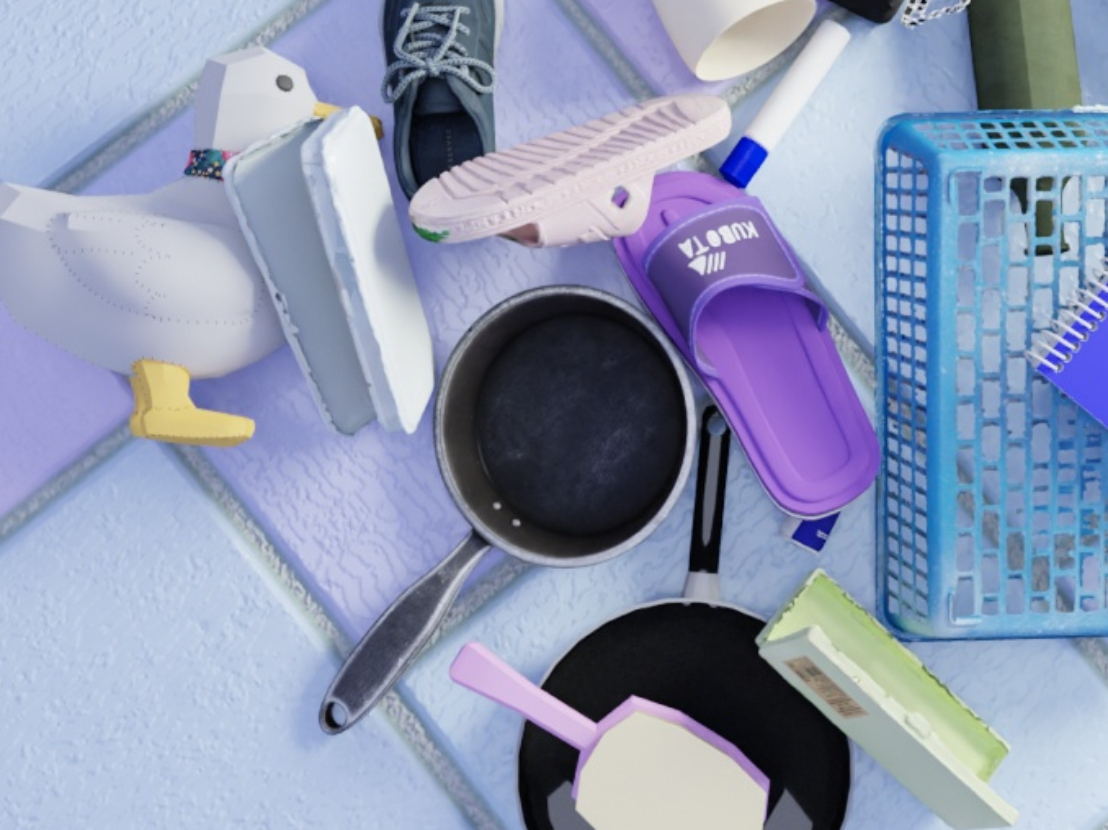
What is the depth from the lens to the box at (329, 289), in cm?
96.5
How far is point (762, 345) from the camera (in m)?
0.95
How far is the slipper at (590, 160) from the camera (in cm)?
99.3
